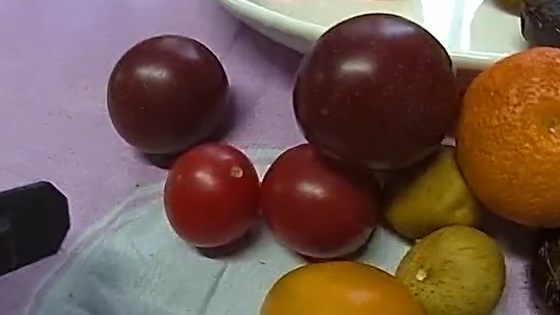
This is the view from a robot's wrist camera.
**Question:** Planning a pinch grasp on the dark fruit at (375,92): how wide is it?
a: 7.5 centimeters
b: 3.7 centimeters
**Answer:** b

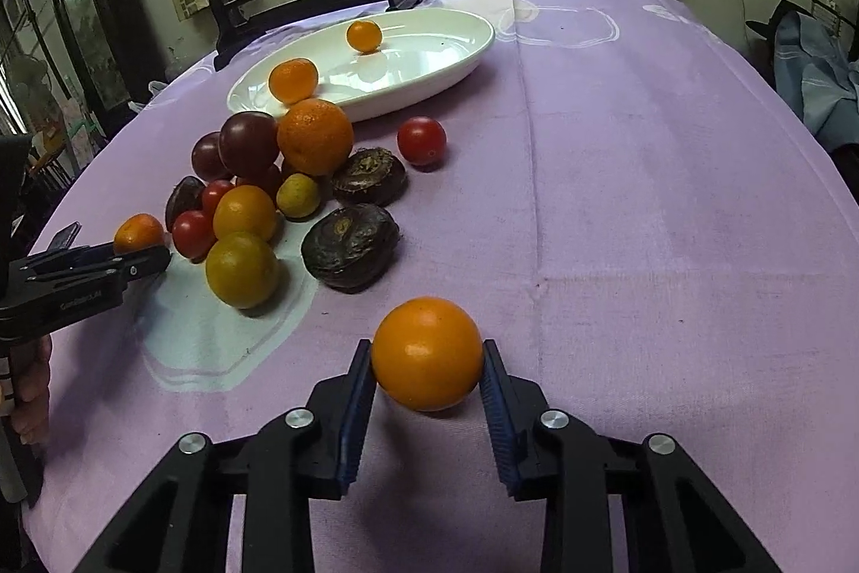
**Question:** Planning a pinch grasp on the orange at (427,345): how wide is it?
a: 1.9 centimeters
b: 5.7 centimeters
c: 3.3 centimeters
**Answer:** c

